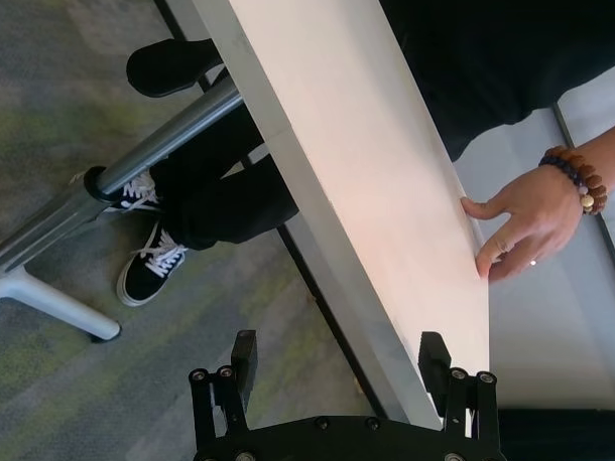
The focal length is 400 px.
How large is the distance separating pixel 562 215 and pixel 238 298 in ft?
3.29

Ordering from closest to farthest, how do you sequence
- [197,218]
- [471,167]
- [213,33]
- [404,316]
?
[213,33] → [404,316] → [197,218] → [471,167]

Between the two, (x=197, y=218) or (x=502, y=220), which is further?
(x=502, y=220)

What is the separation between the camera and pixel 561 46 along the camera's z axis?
506mm

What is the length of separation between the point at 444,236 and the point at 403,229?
4.12 inches

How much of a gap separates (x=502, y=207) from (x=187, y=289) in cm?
88.1

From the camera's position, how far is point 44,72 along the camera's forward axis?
97.5 cm

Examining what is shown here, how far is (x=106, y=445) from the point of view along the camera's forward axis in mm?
796

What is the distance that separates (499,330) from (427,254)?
1.30m

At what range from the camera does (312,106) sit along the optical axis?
196 mm

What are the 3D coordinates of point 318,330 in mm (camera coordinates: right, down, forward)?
(42, 390, 1543)

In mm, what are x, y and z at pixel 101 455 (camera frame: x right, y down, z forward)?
(-410, 448, 783)

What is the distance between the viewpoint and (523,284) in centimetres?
129.5

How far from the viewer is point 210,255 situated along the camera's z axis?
3.991ft

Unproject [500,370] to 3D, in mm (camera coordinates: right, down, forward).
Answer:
(705, 514, 1431)

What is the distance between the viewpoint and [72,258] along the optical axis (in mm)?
873

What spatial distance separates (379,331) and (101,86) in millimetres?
1184

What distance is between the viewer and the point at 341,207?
18.4cm

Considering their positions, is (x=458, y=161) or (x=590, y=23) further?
(x=458, y=161)

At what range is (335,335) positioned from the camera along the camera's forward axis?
1631 millimetres

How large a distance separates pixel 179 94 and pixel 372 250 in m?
1.35

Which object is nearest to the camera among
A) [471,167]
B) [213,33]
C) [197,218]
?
[213,33]

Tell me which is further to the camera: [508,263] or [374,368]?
[374,368]
